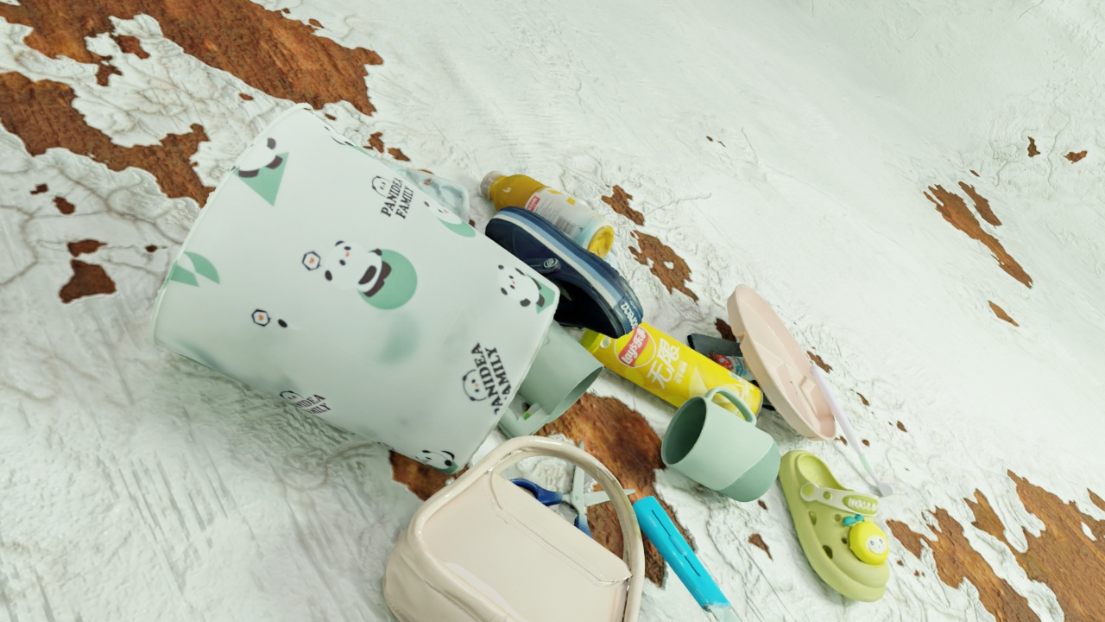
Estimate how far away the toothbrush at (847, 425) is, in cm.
103.9
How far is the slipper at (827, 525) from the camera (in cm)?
89.1
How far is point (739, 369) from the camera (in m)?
1.022
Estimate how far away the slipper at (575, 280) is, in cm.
88.2
